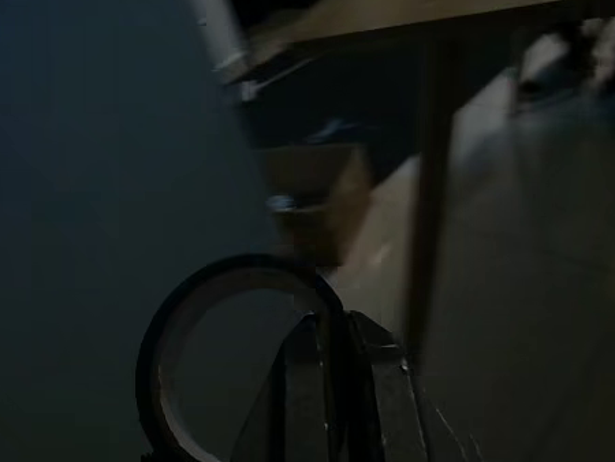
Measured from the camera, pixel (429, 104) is 66.2 centimetres away.
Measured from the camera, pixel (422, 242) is 77.3 centimetres away.
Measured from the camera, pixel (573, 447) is 84.9 centimetres away.
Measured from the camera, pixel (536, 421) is 88.9 centimetres away.
